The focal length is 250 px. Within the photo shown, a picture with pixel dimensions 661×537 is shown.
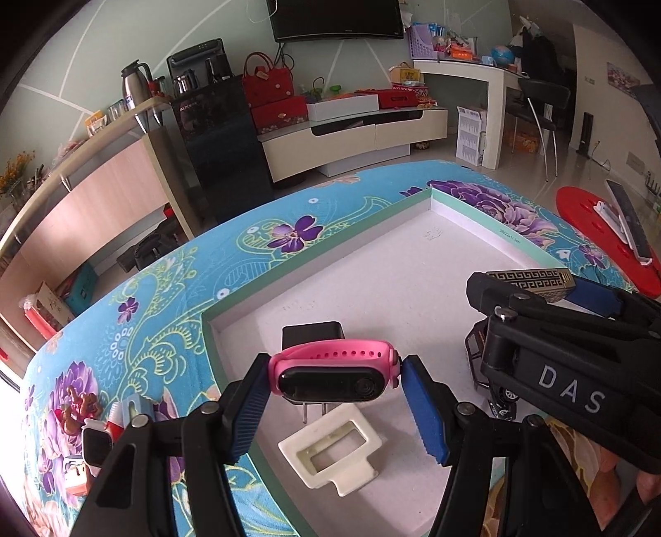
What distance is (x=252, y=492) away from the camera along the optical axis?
12.6 cm

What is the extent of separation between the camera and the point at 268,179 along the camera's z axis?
1.12 meters

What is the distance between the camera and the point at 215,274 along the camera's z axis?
0.884ft

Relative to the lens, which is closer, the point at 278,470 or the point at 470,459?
the point at 470,459

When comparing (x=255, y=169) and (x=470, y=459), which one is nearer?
(x=470, y=459)

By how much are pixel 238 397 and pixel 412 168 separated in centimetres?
41.9

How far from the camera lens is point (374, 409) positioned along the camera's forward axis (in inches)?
6.18

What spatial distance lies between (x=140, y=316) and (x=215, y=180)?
983 mm

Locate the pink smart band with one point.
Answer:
[334,374]

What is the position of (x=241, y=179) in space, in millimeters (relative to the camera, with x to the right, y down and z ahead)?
(-445, -528, 1056)

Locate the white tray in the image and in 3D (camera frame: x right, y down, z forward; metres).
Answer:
(413, 290), at (0.070, -0.001, 0.218)

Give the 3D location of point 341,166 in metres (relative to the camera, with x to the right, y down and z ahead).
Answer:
(0.037, -0.730, 1.354)

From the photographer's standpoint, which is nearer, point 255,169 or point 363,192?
point 363,192

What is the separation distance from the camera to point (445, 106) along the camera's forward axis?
1.57 metres

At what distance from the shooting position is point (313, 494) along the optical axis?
123 millimetres

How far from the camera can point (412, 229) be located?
0.895 ft

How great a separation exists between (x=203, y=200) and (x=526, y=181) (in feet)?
6.79

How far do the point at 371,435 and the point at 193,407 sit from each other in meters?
0.15

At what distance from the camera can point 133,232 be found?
3.788ft
